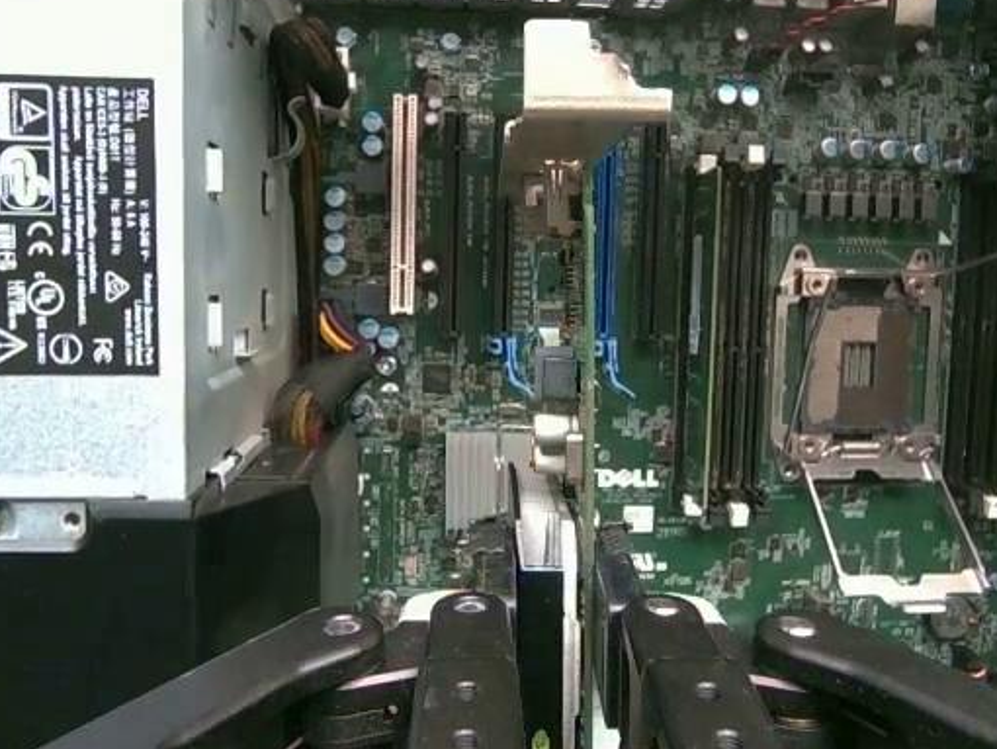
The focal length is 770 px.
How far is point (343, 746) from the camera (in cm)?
9.6
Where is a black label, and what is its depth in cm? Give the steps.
Position in the image: (32, 167)
Edges: (33, 77), (33, 372)
Apparent size = 372 − 77 = 295 px
True size ≈ 6.3 cm
Distance from the camera = focal length × true size ÷ apparent size = 770 × 6.3 ÷ 295 = 16.4 cm
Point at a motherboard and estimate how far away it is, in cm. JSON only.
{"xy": [792, 354], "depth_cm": 33.1}
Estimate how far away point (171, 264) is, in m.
0.169
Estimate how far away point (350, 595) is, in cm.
27.6
